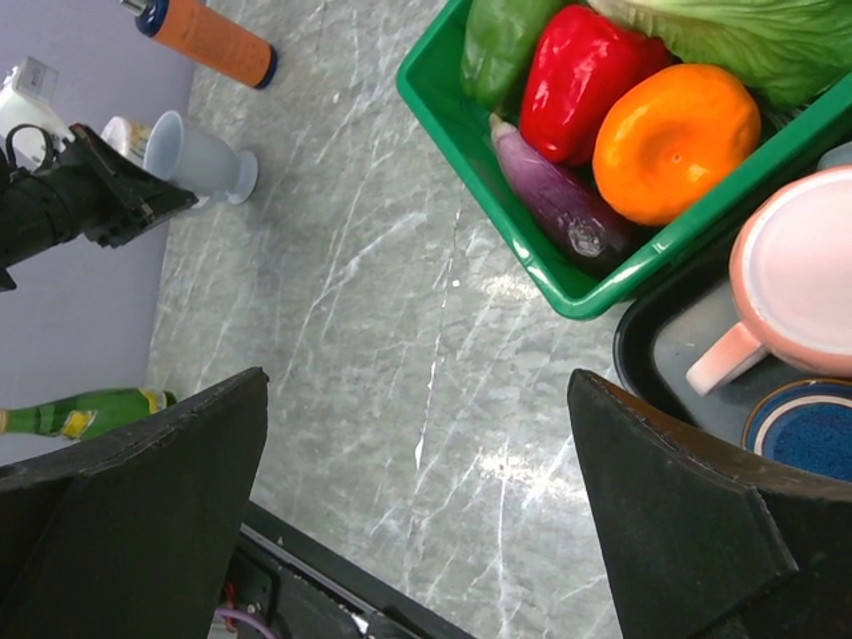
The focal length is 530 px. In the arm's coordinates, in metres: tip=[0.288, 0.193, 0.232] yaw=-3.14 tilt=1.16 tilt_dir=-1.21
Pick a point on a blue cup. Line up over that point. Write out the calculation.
Blue cup: pixel (806, 426)
Where the gripper would land: (657, 391)
Offset right in the picture ≈ 0.080 m
Offset up in the picture ≈ -0.016 m
Picture right, in the arm's axes = (cos(yaw), sin(yaw)) = (cos(-3.14), sin(-3.14)) = (-1.000, -0.002)
Picture up, in the arm's axes = (-sin(yaw), cos(yaw)) = (0.002, -1.000)
Move = offset right * picture right + offset up * picture up = 0.080 * (-1.000, -0.002) + (-0.016) * (0.002, -1.000) = (-0.080, 0.016) m
New position = tip + move = (0.288, 0.193) + (-0.080, 0.016) = (0.208, 0.209) m
Length of the move = sqrt((-0.080)^2 + 0.016^2) = 0.082 m
Lined up before moving (within 0.02 m)? 0.082 >= 0.02, so no
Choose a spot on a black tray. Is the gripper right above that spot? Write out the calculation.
Black tray: pixel (639, 360)
Where the gripper would land: (657, 391)
Offset right in the picture ≈ -0.006 m
Offset up in the picture ≈ 0.018 m
Picture right, in the arm's axes = (cos(yaw), sin(yaw)) = (cos(-3.14), sin(-3.14)) = (-1.000, -0.002)
Picture up, in the arm's axes = (-sin(yaw), cos(yaw)) = (0.002, -1.000)
Move = offset right * picture right + offset up * picture up = -0.006 * (-1.000, -0.002) + 0.018 * (0.002, -1.000) = (0.006, -0.018) m
New position = tip + move = (0.288, 0.193) + (0.006, -0.018) = (0.294, 0.175) m
Length of the move = sqrt(0.006^2 + (-0.018)^2) = 0.019 m
Lined up (within 0.02 m)? 0.019 < 0.02, so yes
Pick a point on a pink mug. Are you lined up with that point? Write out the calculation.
Pink mug: pixel (798, 281)
Where the gripper would land: (657, 391)
Offset right in the picture ≈ 0.083 m
Offset up in the picture ≈ 0.041 m
Picture right, in the arm's axes = (cos(yaw), sin(yaw)) = (cos(-3.14), sin(-3.14)) = (-1.000, -0.002)
Picture up, in the arm's axes = (-sin(yaw), cos(yaw)) = (0.002, -1.000)
Move = offset right * picture right + offset up * picture up = 0.083 * (-1.000, -0.002) + 0.041 * (0.002, -1.000) = (-0.083, -0.041) m
New position = tip + move = (0.288, 0.193) + (-0.083, -0.041) = (0.205, 0.152) m
Length of the move = sqrt((-0.083)^2 + (-0.041)^2) = 0.093 m
Lined up (within 0.02 m)? 0.093 >= 0.02, so no
